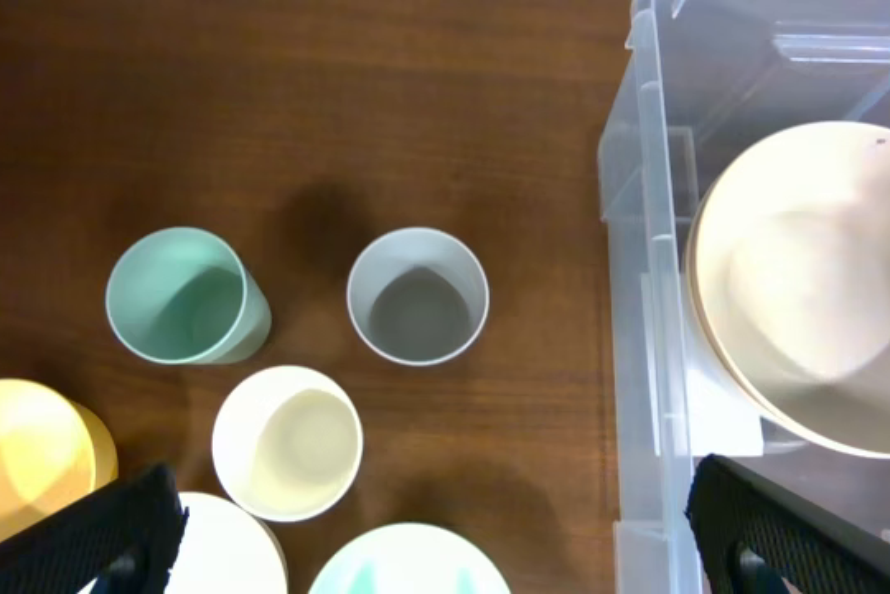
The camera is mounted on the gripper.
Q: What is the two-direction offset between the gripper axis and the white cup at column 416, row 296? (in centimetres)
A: Left: 1.8 centimetres, down: 9.2 centimetres
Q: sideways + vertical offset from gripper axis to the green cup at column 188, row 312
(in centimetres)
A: Left: 17.2 centimetres, down: 9.6 centimetres
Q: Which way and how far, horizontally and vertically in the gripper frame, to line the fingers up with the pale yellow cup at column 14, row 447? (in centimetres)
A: Left: 28.0 centimetres, down: 16.9 centimetres
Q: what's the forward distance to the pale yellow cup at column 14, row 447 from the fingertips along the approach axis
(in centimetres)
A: 19.7 centimetres
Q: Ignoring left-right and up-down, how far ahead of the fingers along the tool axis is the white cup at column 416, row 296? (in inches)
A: 10.6 inches
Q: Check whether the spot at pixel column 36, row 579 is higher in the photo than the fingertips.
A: No
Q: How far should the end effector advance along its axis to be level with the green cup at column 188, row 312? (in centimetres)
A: 25.0 centimetres
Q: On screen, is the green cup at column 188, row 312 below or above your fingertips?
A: Above
